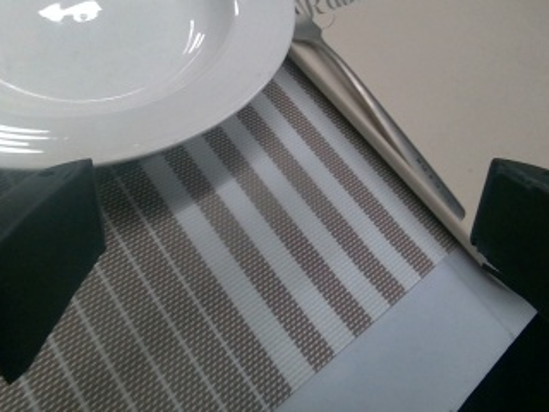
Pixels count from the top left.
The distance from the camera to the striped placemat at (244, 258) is 16 cm.
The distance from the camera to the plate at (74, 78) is 18 cm.
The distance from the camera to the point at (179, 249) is 16 cm.
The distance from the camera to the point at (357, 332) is 16 cm.
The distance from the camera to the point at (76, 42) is 19 cm.
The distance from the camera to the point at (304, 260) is 17 cm.
